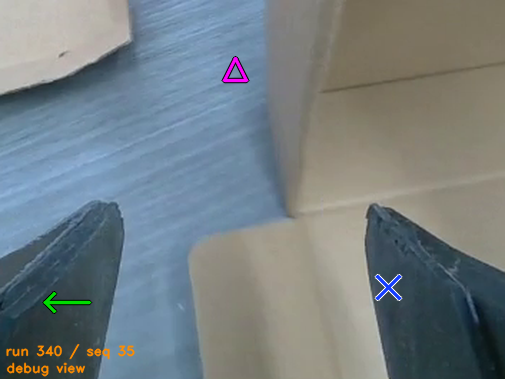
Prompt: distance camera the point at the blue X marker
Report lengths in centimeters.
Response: 13.2 cm.

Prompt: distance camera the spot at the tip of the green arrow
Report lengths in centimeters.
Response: 9.8 cm.

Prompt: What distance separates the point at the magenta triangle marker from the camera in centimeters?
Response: 27.8 cm.

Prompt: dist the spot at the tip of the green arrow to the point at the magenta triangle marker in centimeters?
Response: 19.9 cm.

